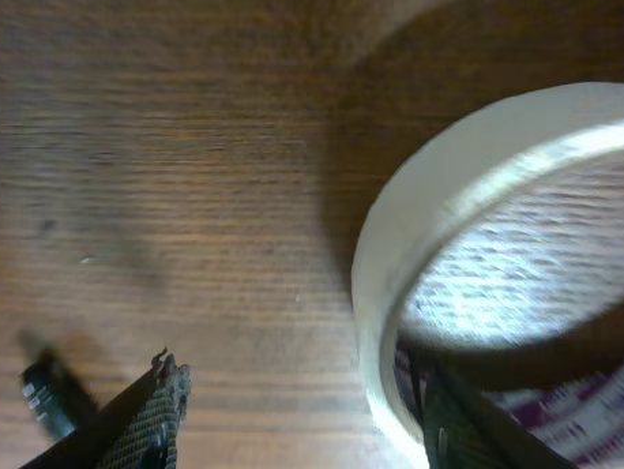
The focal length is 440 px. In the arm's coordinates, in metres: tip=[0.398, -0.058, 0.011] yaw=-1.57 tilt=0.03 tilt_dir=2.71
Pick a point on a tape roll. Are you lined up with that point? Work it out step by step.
Tape roll: at (556, 128)
Spot straight below the gripper: (303, 323)
Error right in the image ≈ 0.040 m
Error up in the image ≈ 0.056 m
Image right, in the arm's axes = (cos(yaw), sin(yaw)) = (cos(-1.57), sin(-1.57)) = (0.001, -1.000)
Image up, in the arm's axes = (-sin(yaw), cos(yaw)) = (1.000, 0.001)
Move = error right · image right + error up · image up = 0.040 · (0.001, -1.000) + 0.056 · (1.000, 0.001) = (0.056, -0.040) m
New position = tip + move = (0.398, -0.058) + (0.056, -0.040) = (0.454, -0.098) m
Length of the move = √(0.056² + (-0.040)²) = 0.069 m
Lined up (within 0.02 m)? 0.069 ≥ 0.02, so no
